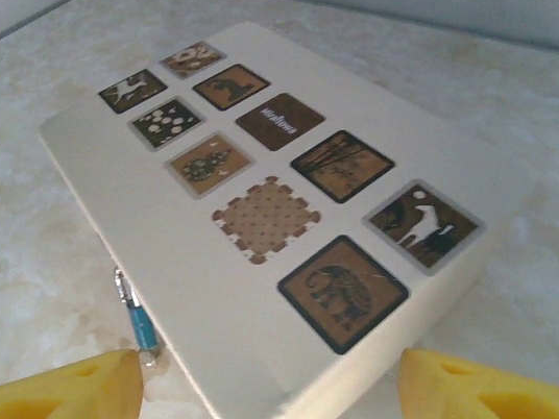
Would nudging the camera leftward bring the padlock closer to the middle of the view?
Yes.
To tow the padlock closer to the centre of the photo, which side of it should the rope be tied to, left or right?
Right.
